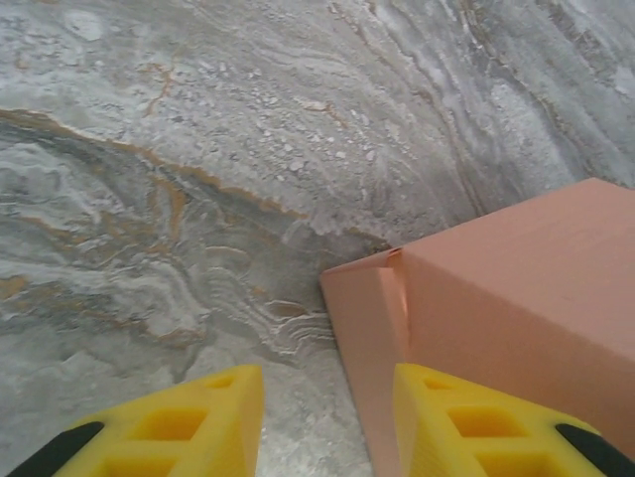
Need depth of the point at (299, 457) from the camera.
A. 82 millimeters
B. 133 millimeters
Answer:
B
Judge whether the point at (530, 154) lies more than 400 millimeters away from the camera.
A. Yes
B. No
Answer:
B
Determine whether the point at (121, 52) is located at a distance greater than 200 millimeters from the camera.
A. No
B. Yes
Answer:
A
